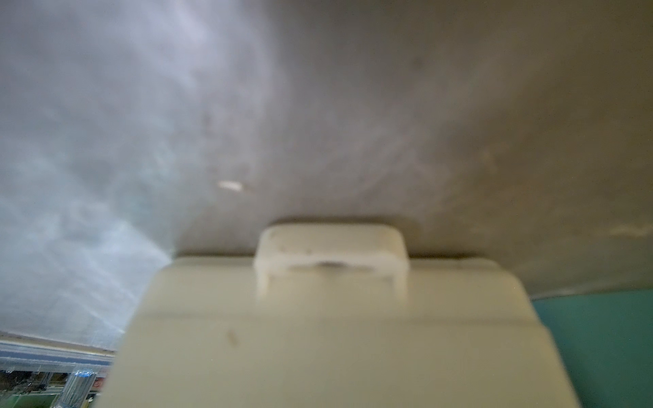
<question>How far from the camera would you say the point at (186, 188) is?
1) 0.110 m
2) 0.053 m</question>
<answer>2</answer>
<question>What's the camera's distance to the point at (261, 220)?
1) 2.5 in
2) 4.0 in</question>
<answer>1</answer>
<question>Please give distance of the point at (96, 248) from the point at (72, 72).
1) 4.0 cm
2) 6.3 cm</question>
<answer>2</answer>
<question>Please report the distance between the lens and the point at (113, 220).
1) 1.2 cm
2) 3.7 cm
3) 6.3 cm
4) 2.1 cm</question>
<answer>3</answer>
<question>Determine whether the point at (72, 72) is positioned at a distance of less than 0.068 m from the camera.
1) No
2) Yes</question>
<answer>2</answer>
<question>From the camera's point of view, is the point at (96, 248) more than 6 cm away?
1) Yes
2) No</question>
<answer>1</answer>
